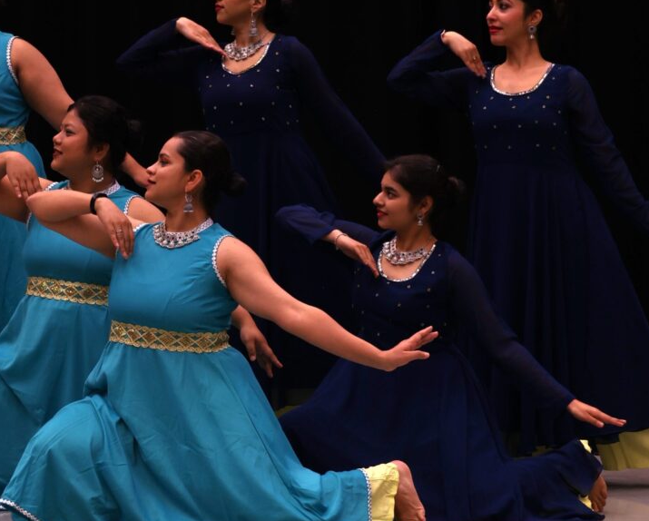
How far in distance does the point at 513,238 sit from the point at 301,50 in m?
0.81

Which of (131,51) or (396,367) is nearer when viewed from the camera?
(396,367)

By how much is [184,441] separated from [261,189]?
1628 millimetres

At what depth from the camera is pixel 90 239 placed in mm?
7887

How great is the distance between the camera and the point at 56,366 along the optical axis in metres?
8.16

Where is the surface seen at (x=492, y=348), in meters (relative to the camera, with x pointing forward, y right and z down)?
(7.88, 0.42, 0.22)

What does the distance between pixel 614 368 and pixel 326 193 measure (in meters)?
1.06

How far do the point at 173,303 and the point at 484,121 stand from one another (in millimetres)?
1628

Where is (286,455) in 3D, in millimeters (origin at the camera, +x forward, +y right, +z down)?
(7571, -91, 466)

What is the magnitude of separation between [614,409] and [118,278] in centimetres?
169

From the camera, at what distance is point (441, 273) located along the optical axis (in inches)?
316

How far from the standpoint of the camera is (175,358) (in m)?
7.53

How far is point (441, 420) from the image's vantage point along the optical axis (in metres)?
7.99

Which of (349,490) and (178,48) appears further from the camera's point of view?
(178,48)

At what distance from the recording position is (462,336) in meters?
8.88

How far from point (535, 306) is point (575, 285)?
0.45ft

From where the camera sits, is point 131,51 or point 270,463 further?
point 131,51

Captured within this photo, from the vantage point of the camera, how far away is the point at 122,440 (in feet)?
24.5

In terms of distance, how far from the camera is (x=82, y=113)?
8128mm

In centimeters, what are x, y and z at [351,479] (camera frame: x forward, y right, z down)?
(753, 6, 52)

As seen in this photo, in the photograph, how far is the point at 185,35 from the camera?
9.14m
